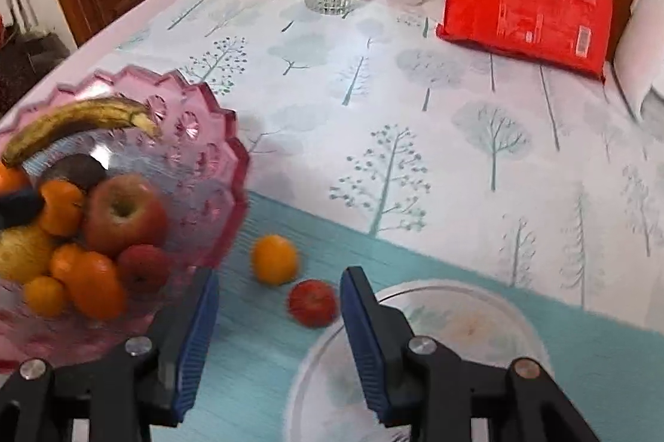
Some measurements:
**If you rotated the image a full 360 degrees, which side of the orange seen at <272, 255> would the wrinkled red apple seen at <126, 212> be on, left or right?**
Left

**To push the wrinkled red apple away from the orange seen at <272, 255>, which side of the wrinkled red apple does my hand go on, left or right, from the camera's view?**
Right

